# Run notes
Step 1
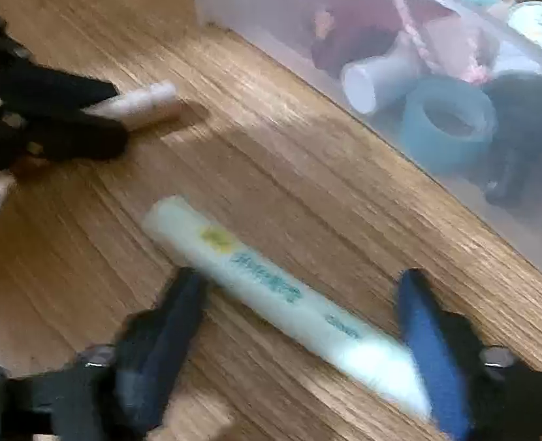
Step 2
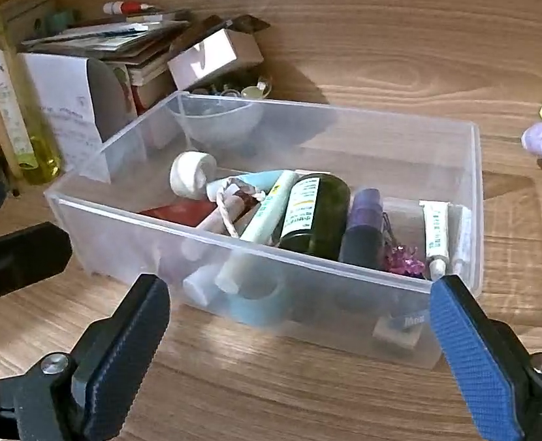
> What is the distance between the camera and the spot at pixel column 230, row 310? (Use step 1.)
12.8cm.
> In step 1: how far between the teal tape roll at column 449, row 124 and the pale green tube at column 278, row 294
7.8cm.
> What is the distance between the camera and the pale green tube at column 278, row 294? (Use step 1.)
11.5cm.
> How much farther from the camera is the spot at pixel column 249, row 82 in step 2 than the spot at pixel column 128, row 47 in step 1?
19.8cm.
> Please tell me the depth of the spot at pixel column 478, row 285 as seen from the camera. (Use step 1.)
12.9cm.
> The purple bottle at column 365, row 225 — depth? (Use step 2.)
23.0cm.
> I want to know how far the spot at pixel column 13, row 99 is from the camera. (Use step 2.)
34.1cm.
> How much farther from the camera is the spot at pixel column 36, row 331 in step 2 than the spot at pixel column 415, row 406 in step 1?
14.4cm.
